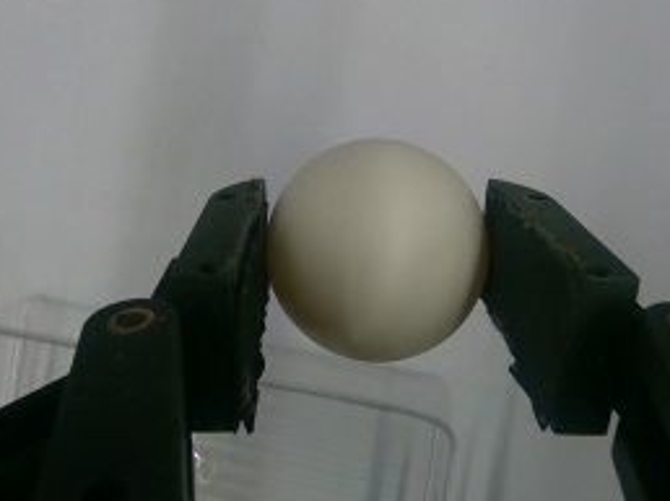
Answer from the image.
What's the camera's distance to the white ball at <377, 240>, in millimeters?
About 79 mm.
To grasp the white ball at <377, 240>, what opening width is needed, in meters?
About 0.033 m.
